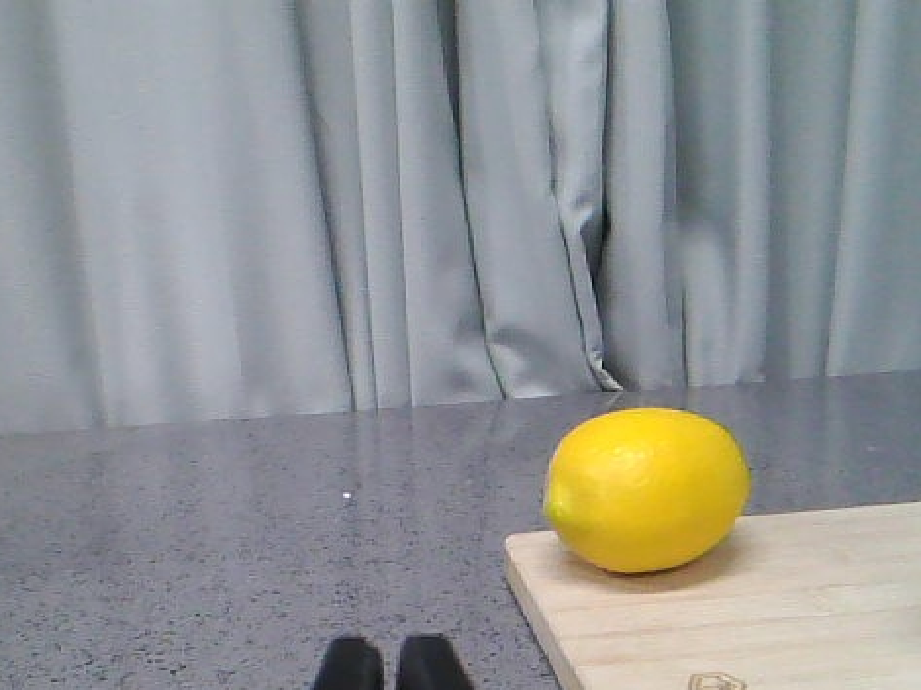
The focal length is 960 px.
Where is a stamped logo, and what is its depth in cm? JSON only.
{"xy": [718, 687], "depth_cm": 30.3}
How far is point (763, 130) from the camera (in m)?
0.712
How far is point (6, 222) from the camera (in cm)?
68.5
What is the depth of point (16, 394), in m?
0.722
